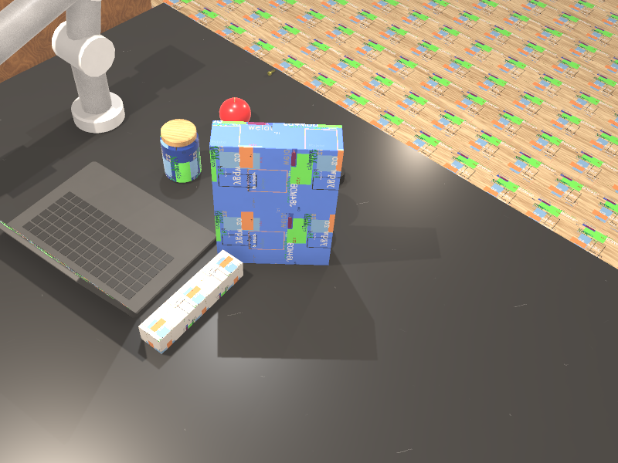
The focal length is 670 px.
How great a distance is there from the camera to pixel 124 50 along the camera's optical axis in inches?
62.11

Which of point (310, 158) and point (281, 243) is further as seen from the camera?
point (281, 243)

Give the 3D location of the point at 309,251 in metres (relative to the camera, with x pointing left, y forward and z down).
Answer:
(-0.001, 1.168, 0.034)

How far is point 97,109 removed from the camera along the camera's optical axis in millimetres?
1366

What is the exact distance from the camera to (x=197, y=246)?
1196 mm

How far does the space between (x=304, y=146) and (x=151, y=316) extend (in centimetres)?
36.8

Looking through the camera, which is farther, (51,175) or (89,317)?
(51,175)

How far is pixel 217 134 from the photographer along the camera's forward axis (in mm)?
993

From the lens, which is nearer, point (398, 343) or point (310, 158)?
point (310, 158)

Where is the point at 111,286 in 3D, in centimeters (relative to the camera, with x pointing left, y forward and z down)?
(33.4, 112.8, 9.3)

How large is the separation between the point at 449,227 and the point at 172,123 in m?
0.561

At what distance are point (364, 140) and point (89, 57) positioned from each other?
0.572 m

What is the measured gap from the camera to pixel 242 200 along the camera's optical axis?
1066 millimetres

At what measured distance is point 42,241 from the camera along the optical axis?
118.3cm

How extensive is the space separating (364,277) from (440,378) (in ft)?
0.740

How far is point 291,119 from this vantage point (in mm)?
1453

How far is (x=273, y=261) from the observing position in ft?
3.906
